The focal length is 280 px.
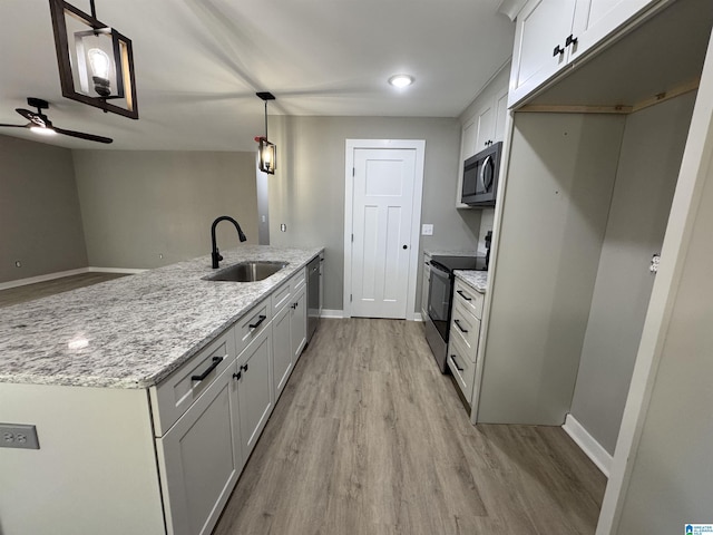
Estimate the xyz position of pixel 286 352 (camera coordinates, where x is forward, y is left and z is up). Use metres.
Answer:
(2.14, 0.54, -0.66)

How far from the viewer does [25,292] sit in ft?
15.2

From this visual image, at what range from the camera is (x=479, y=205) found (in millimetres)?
2676

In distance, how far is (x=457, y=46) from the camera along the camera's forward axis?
6.21ft

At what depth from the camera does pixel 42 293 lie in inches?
181

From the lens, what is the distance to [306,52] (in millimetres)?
2008

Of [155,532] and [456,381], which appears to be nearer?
[155,532]

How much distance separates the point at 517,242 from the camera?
167cm

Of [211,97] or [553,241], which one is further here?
[211,97]

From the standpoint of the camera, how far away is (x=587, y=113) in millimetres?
1526

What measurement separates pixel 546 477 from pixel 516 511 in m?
0.32

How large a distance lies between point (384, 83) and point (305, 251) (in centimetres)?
182

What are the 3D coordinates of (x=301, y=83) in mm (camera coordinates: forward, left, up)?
(2488, 497, 1663)

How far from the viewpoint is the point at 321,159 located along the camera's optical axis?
3.43 meters

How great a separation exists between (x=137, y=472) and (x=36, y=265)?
22.6 ft

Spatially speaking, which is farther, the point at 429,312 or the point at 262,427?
the point at 429,312

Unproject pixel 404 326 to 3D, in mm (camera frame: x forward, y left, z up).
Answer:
(3521, -619, -747)

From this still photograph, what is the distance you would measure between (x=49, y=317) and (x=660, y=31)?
2439mm

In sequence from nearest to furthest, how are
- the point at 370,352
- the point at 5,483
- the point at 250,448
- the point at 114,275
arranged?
1. the point at 5,483
2. the point at 250,448
3. the point at 370,352
4. the point at 114,275

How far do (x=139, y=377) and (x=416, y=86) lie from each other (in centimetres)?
284

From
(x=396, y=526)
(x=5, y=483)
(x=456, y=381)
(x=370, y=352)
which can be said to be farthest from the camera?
(x=370, y=352)

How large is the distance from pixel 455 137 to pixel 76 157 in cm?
745

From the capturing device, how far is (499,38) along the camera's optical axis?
1.80 metres
